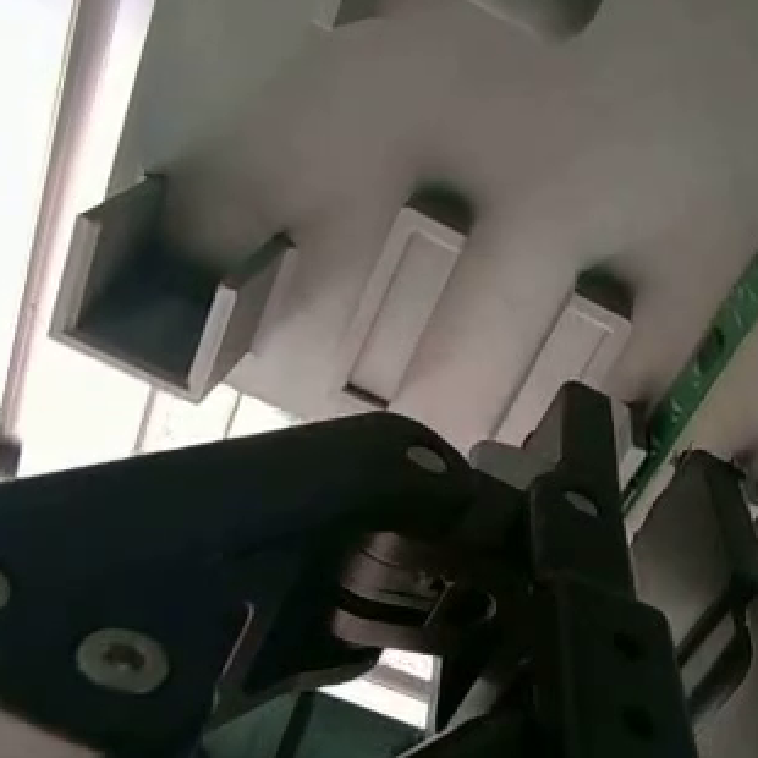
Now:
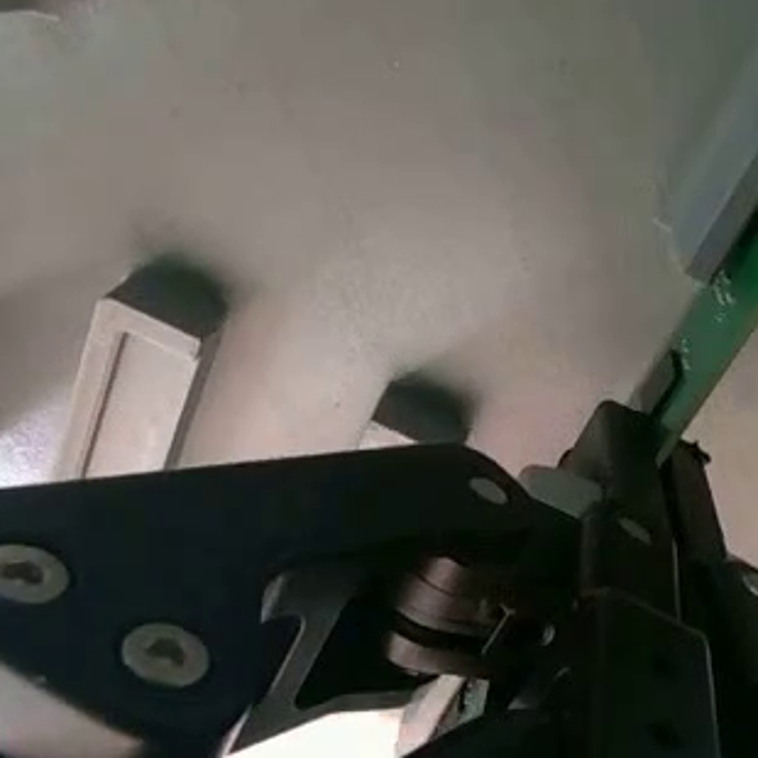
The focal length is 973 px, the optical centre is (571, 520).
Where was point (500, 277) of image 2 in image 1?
[662, 196]
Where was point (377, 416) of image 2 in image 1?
[571, 299]
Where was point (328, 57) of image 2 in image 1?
[561, 47]
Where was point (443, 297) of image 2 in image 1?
[622, 210]
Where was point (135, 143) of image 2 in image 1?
[425, 104]
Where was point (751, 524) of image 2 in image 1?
out of view
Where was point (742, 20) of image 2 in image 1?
out of view
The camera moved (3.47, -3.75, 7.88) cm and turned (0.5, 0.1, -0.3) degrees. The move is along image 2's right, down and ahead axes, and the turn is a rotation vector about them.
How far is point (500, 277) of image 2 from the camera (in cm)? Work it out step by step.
Same point in image 1: (662, 196)
Lens distortion: small
Without the rotation = (662, 196) rotated by (-0.5, -0.1, 0.3) degrees = (662, 206)
Parallax in x = 662 − 500 = 162 px
Pixels from centre = 662 − 571 = 91 px
Depth = (focal length × move right − pixels from centre × move ahead) ÷ parallax = (973 × 3.47 − 91 × 7.88) ÷ 162 = (3376.31 − 717.08) ÷ 162 = 2659.23 ÷ 162 = 16.4 cm
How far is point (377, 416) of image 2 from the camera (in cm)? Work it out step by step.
Same point in image 1: (571, 299)
Lens distortion: small
Without the rotation = (571, 299) rotated by (-0.5, -0.1, 0.3) degrees = (570, 308)
Parallax in x = 570 − 377 = 193 px
Pixels from centre = 570 − 571 = -1 px
Depth = (focal length × move right − pixels from centre × move ahead) ÷ parallax = (973 × 3.47 − (-1) × 7.88) ÷ 193 = (3376.31 − (-7.88)) ÷ 193 = 3384.19 ÷ 193 = 17.5 cm
